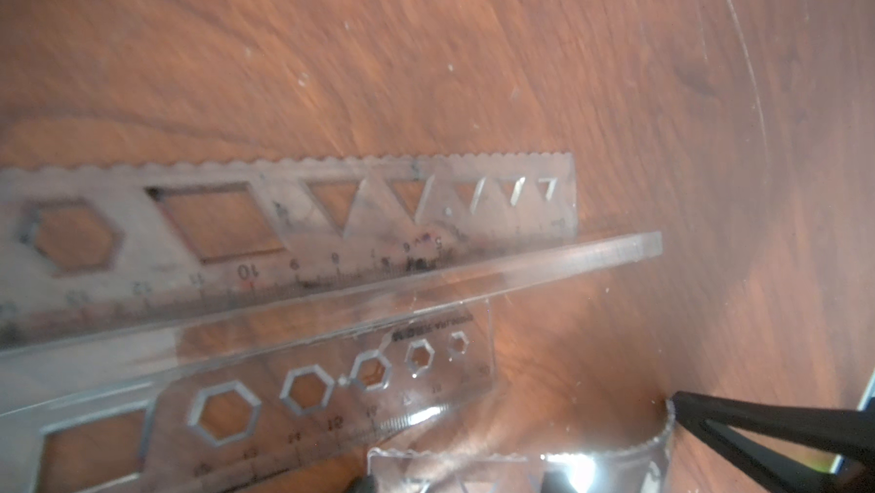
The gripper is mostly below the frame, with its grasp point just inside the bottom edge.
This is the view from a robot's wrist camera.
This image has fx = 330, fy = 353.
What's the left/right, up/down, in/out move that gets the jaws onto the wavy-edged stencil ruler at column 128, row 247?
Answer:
Go 3 inches left, 3 inches up and 0 inches forward.
